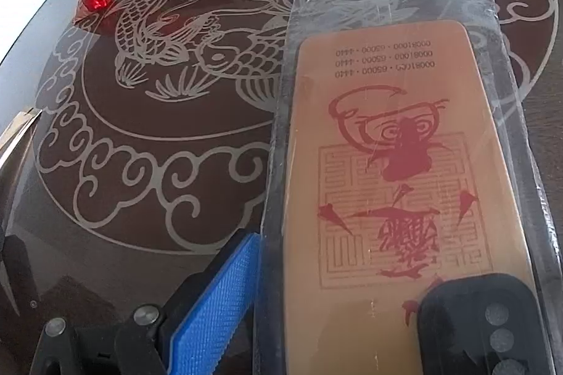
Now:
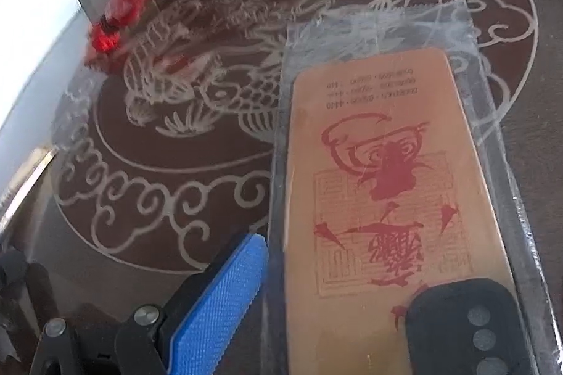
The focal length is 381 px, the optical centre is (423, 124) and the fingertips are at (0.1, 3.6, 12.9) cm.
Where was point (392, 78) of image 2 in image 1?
[408, 49]
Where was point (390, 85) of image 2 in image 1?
[405, 56]
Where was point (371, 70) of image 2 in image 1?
[384, 39]
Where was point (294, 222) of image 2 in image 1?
[295, 202]
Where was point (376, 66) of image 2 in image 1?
[390, 36]
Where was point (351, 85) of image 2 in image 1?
[363, 54]
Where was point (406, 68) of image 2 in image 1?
[423, 39]
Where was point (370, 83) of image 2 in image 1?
[383, 53]
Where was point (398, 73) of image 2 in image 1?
[414, 44]
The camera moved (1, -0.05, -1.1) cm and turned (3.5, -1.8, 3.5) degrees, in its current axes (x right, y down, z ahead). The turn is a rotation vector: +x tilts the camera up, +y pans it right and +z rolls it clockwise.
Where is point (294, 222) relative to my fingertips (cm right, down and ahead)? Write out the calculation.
Same point in image 1: (295, 202)
Lens distortion: too large to triangulate
Depth ≈ 10.4 cm
Right of the camera ≈ -3.8 cm
Down from the camera ≈ 2.9 cm
From the fingertips = (right, down, depth) - fingertips = (-3.8, 2.9, 10.4) - (0.1, 3.6, 12.9) = (-3.9, -0.7, -2.5) cm
Between the fingers? maybe
